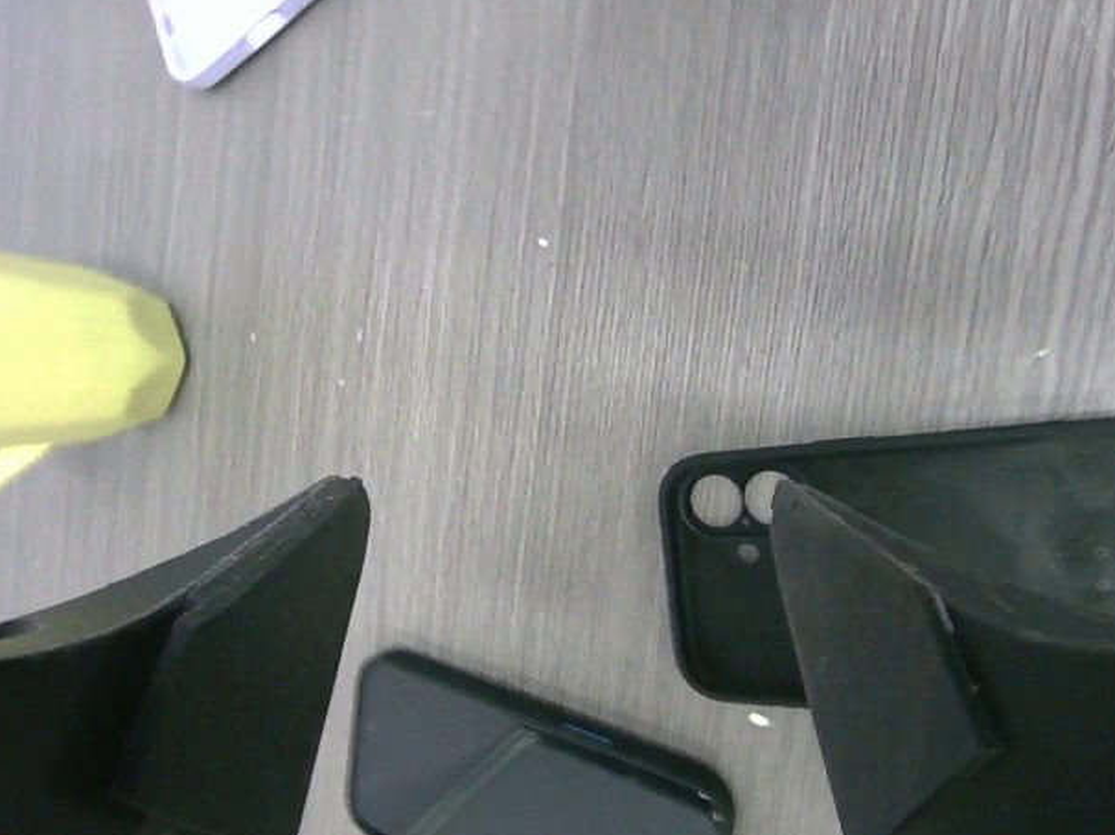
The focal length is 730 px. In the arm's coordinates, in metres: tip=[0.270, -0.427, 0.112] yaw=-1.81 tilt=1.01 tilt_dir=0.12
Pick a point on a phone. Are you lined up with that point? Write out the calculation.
Phone: pixel (466, 764)
Where the gripper would land if it went straight down: (706, 478)
Offset right in the picture ≈ -0.090 m
Offset up in the picture ≈ -0.105 m
Picture right, in the arm's axes = (cos(yaw), sin(yaw)) = (cos(-1.81), sin(-1.81)) = (-0.237, -0.972)
Picture up, in the arm's axes = (-sin(yaw), cos(yaw)) = (0.972, -0.237)
Move = offset right × picture right + offset up × picture up = -0.090 × (-0.237, -0.972) + (-0.105) × (0.972, -0.237) = (-0.081, 0.112) m
Target = tip + move = (0.270, -0.427) + (-0.081, 0.112) = (0.189, -0.315) m
Length of the move = √((-0.081)² + 0.112²) = 0.138 m
Lined up (within 0.02 m)? 0.138 ≥ 0.02, so no
